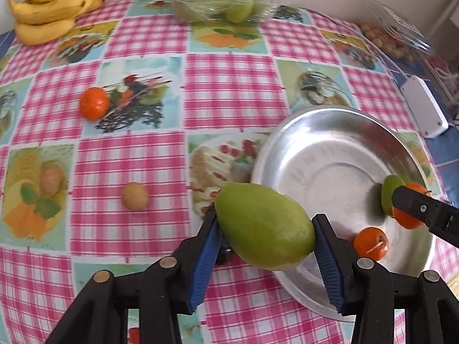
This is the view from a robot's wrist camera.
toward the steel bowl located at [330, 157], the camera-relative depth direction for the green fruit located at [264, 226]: farther
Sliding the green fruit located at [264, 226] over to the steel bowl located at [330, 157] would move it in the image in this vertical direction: up.
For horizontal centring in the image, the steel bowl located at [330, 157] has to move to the left.
